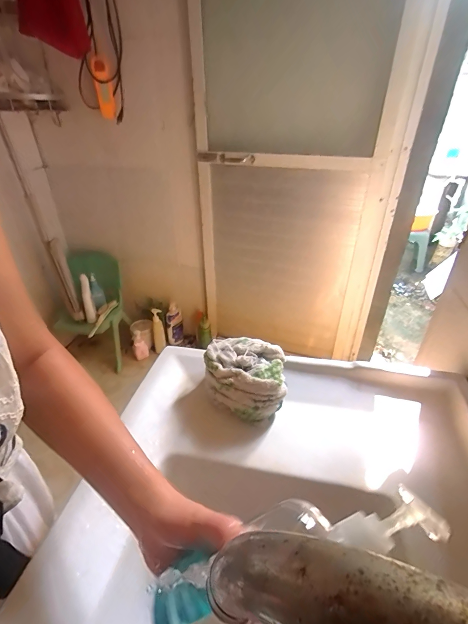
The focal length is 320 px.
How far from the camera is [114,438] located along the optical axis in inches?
11.44

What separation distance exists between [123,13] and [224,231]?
0.856 meters

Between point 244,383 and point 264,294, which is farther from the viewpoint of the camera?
point 264,294

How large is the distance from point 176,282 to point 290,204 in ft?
2.250

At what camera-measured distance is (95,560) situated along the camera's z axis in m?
0.315

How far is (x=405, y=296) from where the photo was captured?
7.684ft

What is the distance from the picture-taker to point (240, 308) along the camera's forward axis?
1662 mm

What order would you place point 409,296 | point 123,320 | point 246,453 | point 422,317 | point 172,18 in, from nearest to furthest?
point 246,453 < point 172,18 < point 123,320 < point 422,317 < point 409,296

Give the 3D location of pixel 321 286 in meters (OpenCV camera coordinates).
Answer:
(0.393, -0.113, 1.447)

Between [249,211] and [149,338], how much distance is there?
0.851m

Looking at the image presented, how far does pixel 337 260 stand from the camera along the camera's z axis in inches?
53.55

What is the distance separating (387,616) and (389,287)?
1483mm

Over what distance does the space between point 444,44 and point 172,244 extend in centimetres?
123.1

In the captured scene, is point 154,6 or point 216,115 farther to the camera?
point 216,115

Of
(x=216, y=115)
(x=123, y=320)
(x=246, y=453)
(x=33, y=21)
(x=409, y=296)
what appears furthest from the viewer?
(x=409, y=296)

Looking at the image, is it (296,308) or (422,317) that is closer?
(296,308)

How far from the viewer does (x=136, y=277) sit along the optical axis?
172.4 centimetres

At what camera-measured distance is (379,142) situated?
106.0cm

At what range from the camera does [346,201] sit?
118.7cm

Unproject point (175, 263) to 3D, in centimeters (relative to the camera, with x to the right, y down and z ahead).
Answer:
(-29.1, -24.1, 161.2)

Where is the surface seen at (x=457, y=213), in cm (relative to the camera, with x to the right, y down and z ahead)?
(148.2, -65.6, 214.4)

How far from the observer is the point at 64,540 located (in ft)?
1.042

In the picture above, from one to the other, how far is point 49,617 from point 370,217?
1.287 metres
